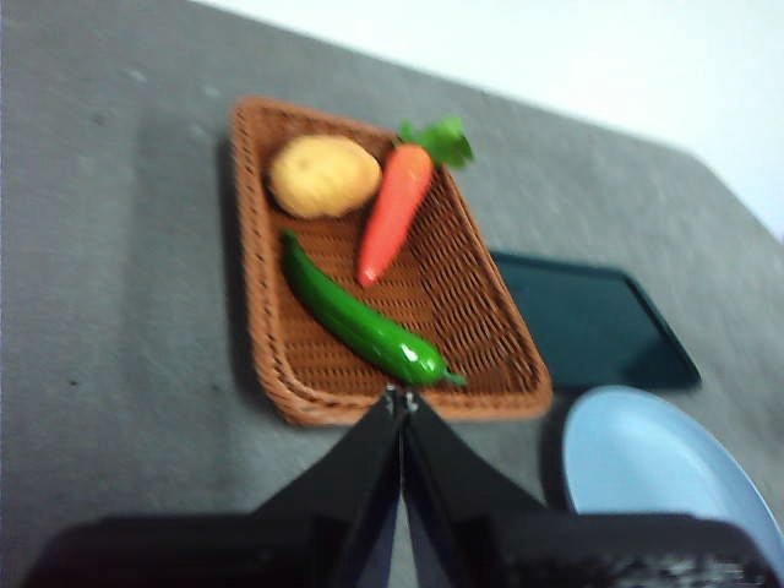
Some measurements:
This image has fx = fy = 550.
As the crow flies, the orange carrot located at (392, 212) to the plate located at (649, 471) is 29.2 cm.
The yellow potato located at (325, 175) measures 6.4 cm across.
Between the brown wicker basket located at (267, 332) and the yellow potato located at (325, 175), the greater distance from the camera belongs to the yellow potato.
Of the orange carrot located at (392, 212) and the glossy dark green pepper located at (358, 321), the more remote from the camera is the orange carrot.
